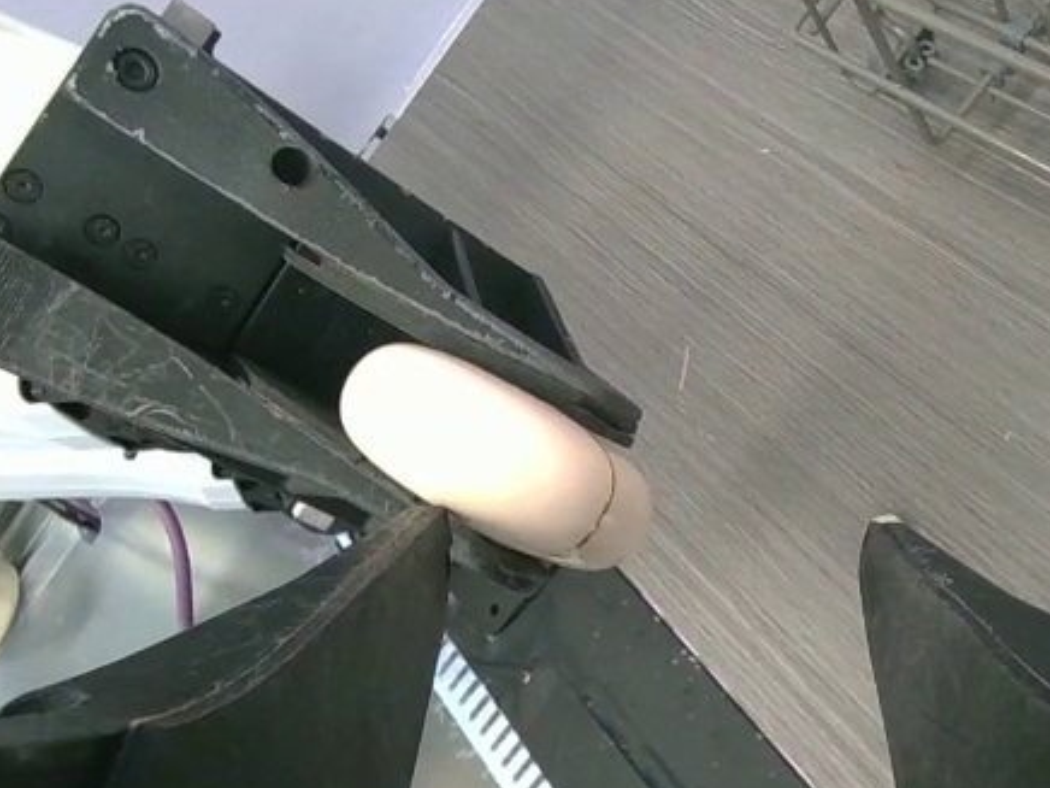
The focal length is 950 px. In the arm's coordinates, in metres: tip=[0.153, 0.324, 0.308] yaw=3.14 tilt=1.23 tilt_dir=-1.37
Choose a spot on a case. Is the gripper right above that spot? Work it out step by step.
Case: pixel (499, 461)
Going straight down, the gripper lands at: (1001, 662)
Gap right in the image ≈ -0.016 m
Gap up in the image ≈ 0.012 m
Image right, in the arm's axes = (cos(yaw), sin(yaw)) = (cos(3.14), sin(3.14)) = (-1.000, 0.002)
Image up, in the arm's axes = (-sin(yaw), cos(yaw)) = (-0.002, -1.000)
Move = gap right * image right + gap up * image up = -0.016 * (-1.000, 0.002) + 0.012 * (-0.002, -1.000) = (0.016, -0.012) m
Target = tip + move = (0.153, 0.324) + (0.016, -0.012) = (0.169, 0.312) m
Length of the move = sqrt(0.016^2 + (-0.012)^2) = 0.02000 m
Lined up (within 0.02 m)? 0.02000 >= 0.02, so no
